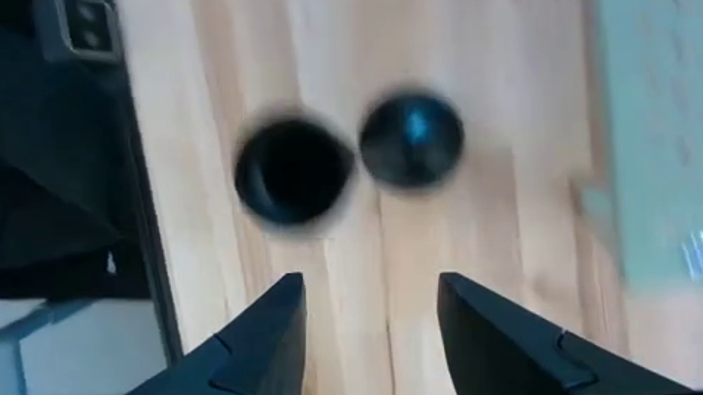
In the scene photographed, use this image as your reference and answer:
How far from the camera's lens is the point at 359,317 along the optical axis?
1.138 feet

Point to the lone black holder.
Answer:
(412, 141)

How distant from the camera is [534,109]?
0.29 meters

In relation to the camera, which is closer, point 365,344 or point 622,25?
point 622,25

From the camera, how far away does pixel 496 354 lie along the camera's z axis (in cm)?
7.8

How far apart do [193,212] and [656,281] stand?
311 millimetres

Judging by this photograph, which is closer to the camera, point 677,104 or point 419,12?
point 677,104

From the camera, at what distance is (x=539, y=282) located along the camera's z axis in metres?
0.31

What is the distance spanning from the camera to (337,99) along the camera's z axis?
328 millimetres

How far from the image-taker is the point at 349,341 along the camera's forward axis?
13.85 inches

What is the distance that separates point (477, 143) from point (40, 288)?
76.4cm

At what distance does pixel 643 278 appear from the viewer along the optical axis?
0.550ft

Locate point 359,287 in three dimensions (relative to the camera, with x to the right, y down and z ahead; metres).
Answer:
(0.006, 0.065, 0.343)

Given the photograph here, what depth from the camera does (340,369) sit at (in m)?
0.36

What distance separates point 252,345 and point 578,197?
0.895 ft

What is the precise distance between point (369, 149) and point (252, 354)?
25.3 centimetres

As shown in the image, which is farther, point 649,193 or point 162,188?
point 162,188

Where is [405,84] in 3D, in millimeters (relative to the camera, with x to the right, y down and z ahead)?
(34, -73, 314)
